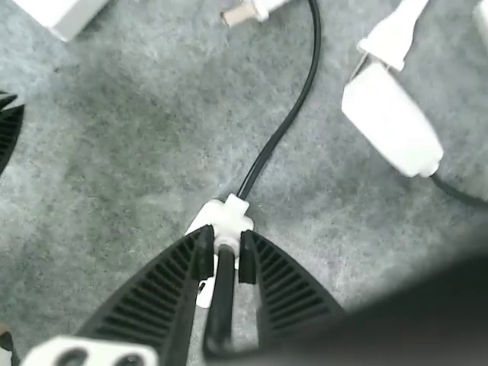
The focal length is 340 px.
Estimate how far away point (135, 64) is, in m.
0.18
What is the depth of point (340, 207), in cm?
18.2
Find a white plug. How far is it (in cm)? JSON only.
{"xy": [377, 104], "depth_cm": 15.1}
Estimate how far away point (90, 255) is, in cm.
19.4
